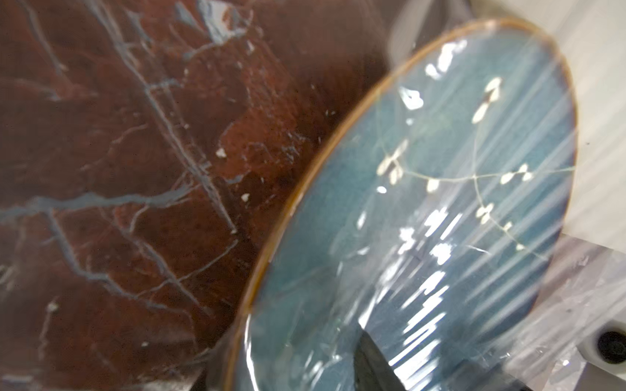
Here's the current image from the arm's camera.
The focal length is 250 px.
### depth check: pixel [342, 24] beyond pixel [153, 124]? Return JSON.
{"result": true}

### I'd like the distance from the camera to pixel [263, 119]. Answer in millimetres. Return JSON.
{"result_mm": 79}

### distance from camera to pixel [262, 154]? Answer in millimetres. Return JSON.
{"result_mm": 81}

### Would you say pixel [379, 347] lies more than 300 millimetres from where the camera is? Return JSON.
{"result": false}

